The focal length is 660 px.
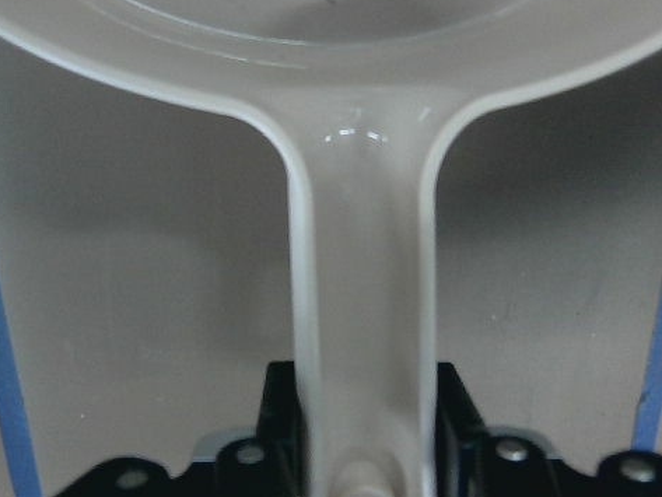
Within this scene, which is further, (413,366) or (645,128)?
(645,128)

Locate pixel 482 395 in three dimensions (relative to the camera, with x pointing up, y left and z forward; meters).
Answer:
(-0.055, -0.056, 0.247)

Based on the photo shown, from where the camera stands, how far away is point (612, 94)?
0.211 m

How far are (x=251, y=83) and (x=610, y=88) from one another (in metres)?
0.126

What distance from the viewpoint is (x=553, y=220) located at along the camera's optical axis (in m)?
0.225

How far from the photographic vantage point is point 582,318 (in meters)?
0.240

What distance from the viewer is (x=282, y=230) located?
0.216m

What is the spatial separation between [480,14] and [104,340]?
6.23 inches

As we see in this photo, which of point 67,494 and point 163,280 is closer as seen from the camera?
point 67,494

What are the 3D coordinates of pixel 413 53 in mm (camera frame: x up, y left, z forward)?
(53, -22, 178)

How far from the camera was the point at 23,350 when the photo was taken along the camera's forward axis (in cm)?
21.9

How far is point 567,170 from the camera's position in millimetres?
219

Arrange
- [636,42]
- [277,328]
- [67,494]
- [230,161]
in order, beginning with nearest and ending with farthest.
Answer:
1. [67,494]
2. [636,42]
3. [230,161]
4. [277,328]

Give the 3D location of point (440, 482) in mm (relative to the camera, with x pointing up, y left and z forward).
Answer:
(-50, -23, 142)

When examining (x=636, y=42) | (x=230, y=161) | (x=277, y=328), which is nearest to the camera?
(x=636, y=42)

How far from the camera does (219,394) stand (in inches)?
9.21

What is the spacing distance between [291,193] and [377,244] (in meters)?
0.022

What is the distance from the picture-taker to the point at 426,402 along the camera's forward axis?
0.141 metres

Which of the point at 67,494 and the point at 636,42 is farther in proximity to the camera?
the point at 636,42

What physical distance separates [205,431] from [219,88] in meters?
0.145

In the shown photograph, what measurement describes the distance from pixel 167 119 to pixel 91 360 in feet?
0.288

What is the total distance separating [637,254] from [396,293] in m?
0.131

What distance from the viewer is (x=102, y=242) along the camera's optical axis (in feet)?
0.686
